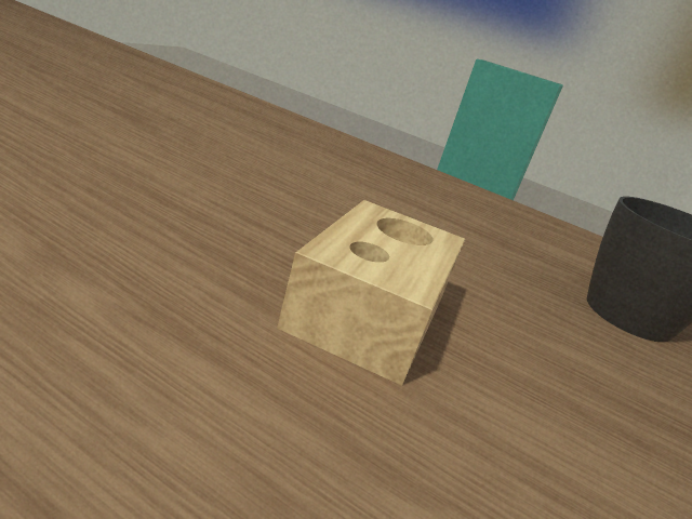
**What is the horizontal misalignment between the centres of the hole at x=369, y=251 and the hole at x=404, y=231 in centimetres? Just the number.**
4.4

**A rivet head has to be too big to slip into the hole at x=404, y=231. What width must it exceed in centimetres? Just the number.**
3.3

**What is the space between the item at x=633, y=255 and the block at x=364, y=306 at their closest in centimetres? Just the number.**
11.7

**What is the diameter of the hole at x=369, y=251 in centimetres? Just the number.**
2.1

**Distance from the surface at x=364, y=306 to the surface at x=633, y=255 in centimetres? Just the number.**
20.7

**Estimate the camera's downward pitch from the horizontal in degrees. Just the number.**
26

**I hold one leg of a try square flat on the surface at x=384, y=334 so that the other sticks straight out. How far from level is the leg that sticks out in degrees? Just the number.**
0

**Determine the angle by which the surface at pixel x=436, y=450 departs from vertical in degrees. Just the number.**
90

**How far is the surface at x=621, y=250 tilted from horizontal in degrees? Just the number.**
82

